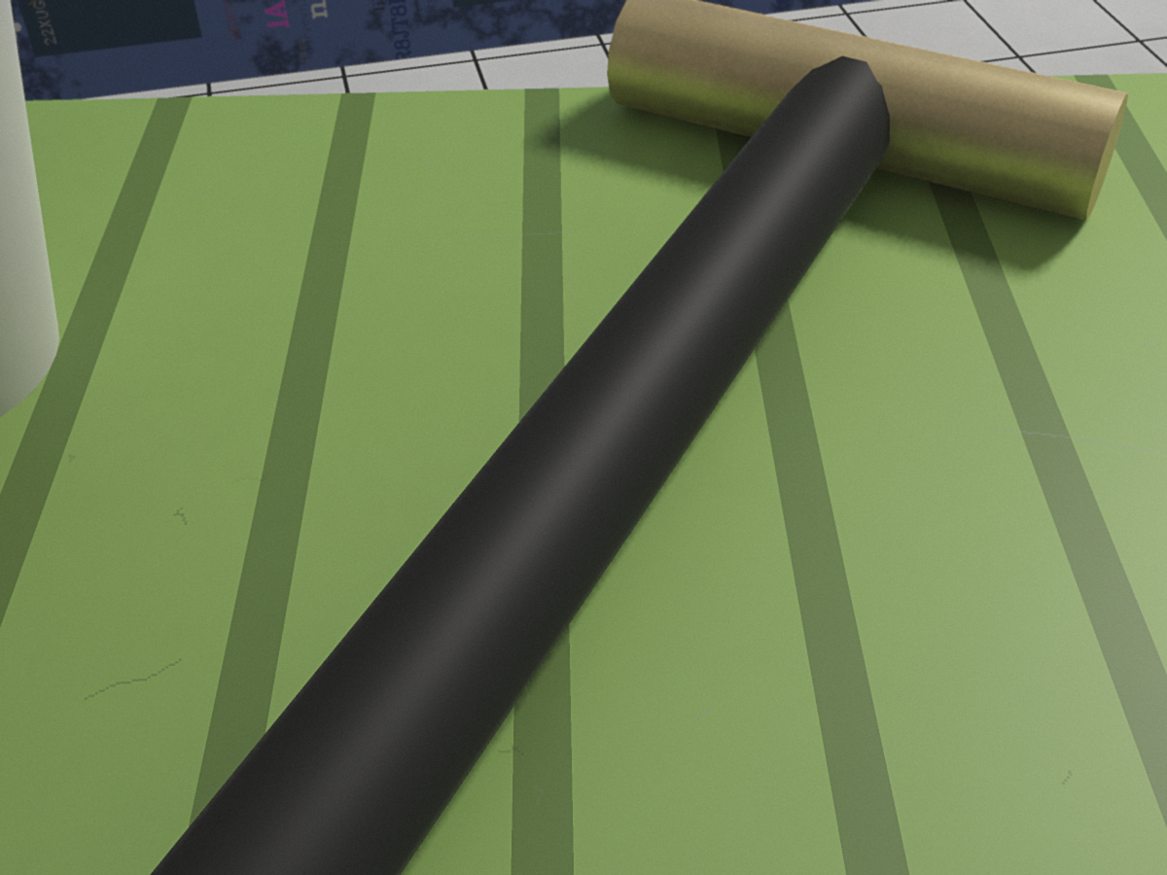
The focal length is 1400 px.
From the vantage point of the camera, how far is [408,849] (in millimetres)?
177

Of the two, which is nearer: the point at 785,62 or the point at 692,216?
the point at 692,216

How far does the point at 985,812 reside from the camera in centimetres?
19.4

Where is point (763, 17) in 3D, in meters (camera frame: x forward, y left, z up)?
(0.312, -0.040, 0.093)

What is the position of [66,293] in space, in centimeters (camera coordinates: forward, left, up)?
(28.5, 10.5, 2.9)

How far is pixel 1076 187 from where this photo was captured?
285 mm

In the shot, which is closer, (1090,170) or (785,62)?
(1090,170)

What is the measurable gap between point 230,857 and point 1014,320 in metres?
0.182

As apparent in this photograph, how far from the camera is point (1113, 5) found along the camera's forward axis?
373 millimetres

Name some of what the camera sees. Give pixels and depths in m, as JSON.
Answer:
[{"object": "hammer", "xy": [627, 409], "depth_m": 0.221}]

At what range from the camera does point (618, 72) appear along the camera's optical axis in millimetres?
320

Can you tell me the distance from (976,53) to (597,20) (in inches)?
17.08

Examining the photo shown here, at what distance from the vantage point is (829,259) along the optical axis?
290 mm

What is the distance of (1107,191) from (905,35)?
8.1cm

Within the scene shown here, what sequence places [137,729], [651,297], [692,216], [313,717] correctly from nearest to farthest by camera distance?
1. [313,717]
2. [137,729]
3. [651,297]
4. [692,216]

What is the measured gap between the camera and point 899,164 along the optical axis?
303 millimetres

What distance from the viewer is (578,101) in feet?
1.111

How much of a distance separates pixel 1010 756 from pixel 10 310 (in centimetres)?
18.2
